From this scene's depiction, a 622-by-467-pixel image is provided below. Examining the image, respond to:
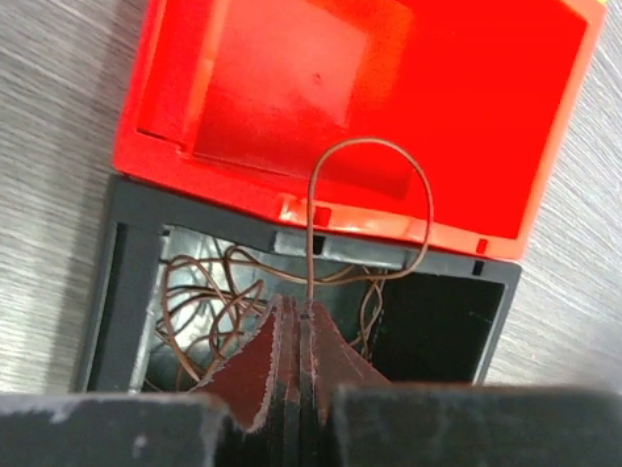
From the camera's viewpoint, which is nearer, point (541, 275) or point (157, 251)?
point (157, 251)

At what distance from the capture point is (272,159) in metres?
0.24

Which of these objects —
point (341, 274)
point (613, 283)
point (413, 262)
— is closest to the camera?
point (413, 262)

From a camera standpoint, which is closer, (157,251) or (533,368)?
(157,251)

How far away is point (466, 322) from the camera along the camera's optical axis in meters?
0.25

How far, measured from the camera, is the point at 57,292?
0.677 ft

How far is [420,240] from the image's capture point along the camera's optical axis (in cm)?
20.0

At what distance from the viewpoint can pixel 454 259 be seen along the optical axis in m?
0.21

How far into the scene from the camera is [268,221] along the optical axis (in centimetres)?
16.5

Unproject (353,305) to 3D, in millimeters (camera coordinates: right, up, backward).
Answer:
(24, -41, -292)

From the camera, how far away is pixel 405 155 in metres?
0.28

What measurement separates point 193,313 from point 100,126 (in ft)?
0.30

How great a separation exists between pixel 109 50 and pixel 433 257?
14.8 cm

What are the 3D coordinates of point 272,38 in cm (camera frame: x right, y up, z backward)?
(-1.7, 8.6, -22.9)

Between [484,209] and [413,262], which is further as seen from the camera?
[484,209]

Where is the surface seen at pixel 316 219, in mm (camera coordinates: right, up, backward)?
(2, 5, -171)

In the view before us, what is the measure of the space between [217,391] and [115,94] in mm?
158

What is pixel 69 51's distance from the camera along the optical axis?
0.618 feet

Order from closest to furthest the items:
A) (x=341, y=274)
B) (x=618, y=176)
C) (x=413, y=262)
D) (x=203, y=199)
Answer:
(x=203, y=199)
(x=413, y=262)
(x=341, y=274)
(x=618, y=176)

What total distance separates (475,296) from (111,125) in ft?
0.59

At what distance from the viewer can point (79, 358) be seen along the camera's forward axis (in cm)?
19.0

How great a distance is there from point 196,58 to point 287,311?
88mm

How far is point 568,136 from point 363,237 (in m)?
0.26
